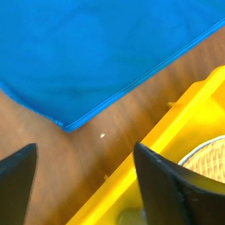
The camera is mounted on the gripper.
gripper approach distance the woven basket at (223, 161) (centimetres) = 3.9
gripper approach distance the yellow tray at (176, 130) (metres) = 0.048
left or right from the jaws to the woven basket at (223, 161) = right
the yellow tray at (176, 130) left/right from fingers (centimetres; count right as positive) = 9.4
